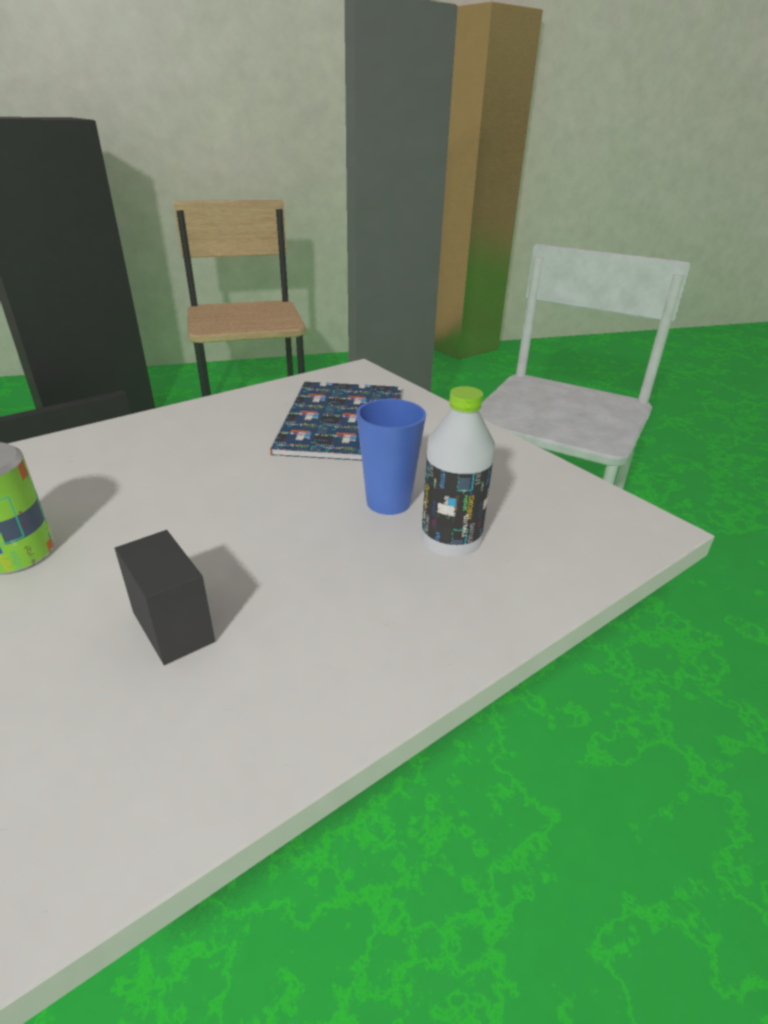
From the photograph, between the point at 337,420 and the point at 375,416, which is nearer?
the point at 375,416

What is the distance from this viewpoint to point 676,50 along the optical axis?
119.07 inches

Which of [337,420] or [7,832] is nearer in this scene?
[7,832]

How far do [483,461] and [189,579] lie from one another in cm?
28.2

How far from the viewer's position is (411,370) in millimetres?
2224

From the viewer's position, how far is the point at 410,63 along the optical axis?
1.683 metres

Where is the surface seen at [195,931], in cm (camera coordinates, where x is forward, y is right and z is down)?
(102.4, -32.2, 71.6)

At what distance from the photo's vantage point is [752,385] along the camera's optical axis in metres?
3.137

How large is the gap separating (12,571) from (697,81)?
3.976 metres

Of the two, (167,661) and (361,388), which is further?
(361,388)

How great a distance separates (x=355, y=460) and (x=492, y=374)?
2.565 m

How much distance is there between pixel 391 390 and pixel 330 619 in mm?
508

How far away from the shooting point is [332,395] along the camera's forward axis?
934mm

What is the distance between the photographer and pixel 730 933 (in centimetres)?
103.9

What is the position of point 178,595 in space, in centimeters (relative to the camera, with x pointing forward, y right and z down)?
(46.9, -16.1, 6.5)

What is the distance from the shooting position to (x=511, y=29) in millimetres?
2605

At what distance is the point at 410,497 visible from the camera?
68.5cm
